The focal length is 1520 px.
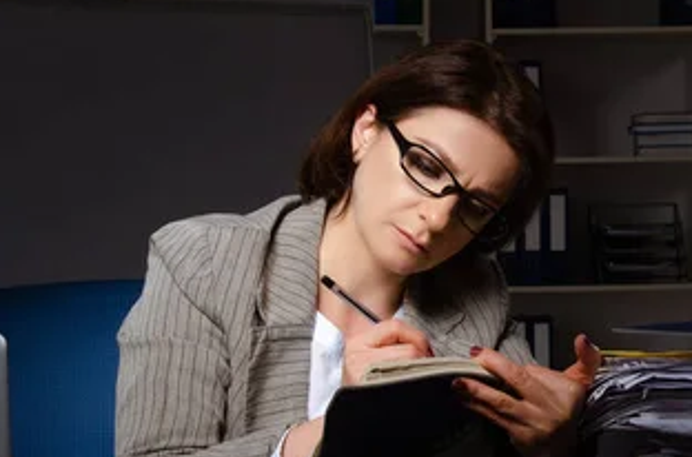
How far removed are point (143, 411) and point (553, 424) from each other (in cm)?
50

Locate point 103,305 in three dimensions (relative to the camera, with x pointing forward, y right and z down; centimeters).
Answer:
(201, -32, 10)

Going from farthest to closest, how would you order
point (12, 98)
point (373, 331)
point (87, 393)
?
point (12, 98) → point (87, 393) → point (373, 331)

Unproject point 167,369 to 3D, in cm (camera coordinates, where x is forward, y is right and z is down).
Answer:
(175, -21, 16)

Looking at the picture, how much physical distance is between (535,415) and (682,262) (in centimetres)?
333

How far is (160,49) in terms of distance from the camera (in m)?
2.89

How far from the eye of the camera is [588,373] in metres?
1.48

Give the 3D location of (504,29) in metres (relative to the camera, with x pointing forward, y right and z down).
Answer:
(4.58, 0.48, -0.60)

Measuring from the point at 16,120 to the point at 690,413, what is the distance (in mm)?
2049

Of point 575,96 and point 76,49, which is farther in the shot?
point 575,96

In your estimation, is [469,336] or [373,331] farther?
[469,336]

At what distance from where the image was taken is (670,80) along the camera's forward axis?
16.1 feet

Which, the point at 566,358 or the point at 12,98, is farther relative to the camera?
the point at 566,358

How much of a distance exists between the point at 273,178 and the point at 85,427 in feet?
3.32

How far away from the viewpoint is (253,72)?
2.88 meters

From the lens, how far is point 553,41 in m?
4.88

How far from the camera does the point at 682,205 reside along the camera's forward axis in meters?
4.89

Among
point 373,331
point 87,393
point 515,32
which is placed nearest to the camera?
point 373,331

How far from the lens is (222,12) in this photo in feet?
9.48

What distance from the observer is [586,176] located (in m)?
4.88

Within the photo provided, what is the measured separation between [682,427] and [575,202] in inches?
152

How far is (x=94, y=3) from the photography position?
2.90m

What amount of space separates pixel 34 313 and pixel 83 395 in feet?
0.40
